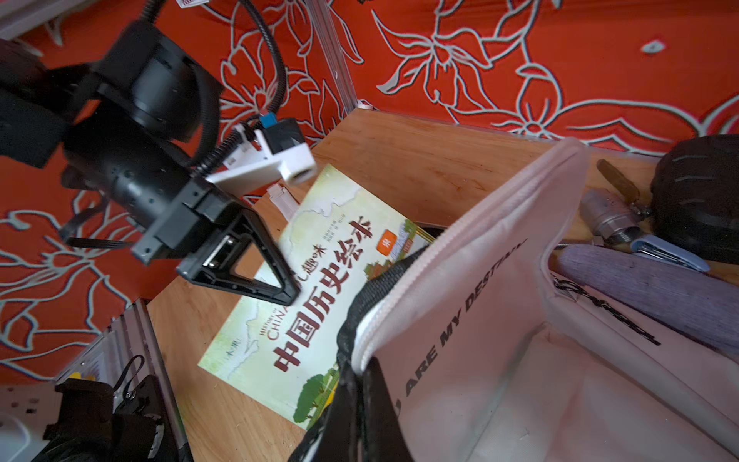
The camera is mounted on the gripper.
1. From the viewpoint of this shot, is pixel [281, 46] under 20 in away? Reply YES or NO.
NO
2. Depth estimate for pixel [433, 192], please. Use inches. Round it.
~19 in
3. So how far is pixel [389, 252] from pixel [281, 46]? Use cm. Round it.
~62 cm
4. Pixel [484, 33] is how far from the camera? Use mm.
~453 mm
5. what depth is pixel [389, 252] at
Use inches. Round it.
~9 in
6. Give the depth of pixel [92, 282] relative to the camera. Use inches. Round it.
~21 in
